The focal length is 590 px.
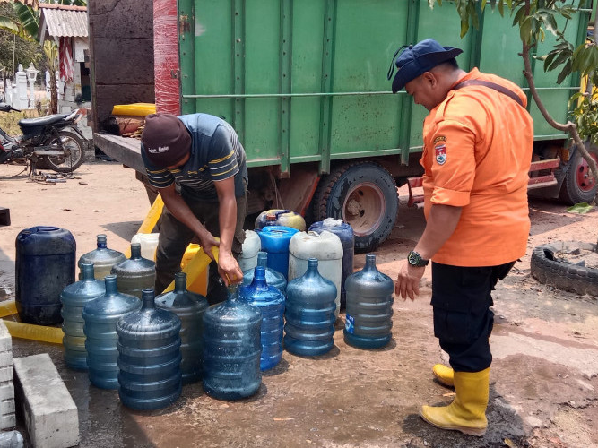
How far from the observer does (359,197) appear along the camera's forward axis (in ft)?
23.0

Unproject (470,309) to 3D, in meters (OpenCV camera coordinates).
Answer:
(0.88, 0.44, 3.03)

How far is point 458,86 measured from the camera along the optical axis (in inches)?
115

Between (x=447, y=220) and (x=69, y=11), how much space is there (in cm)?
1607

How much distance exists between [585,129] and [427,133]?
12.7 ft

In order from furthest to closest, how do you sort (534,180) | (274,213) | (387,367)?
(534,180), (274,213), (387,367)

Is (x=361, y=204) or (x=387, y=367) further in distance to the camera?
(x=361, y=204)

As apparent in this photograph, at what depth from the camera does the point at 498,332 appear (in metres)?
4.66

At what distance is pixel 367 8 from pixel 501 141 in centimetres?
402

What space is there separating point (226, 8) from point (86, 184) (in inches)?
252

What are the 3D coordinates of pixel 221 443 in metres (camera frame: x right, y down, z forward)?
(-0.40, 1.14, 3.08)

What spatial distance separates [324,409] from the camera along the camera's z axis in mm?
3454

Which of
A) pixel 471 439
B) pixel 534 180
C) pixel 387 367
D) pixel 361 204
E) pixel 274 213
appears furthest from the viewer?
pixel 534 180

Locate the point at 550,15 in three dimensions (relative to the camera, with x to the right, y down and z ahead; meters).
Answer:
(1.96, -1.63, 4.63)

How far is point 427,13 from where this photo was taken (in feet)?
22.2

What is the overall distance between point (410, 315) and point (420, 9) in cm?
365

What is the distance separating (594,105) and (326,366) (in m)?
4.04

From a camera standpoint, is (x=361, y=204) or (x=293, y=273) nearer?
(x=293, y=273)

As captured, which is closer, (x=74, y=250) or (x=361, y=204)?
(x=74, y=250)

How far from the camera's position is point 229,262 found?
338 centimetres

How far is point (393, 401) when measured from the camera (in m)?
3.56

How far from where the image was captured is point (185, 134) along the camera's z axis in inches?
130

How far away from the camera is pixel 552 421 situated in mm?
3400
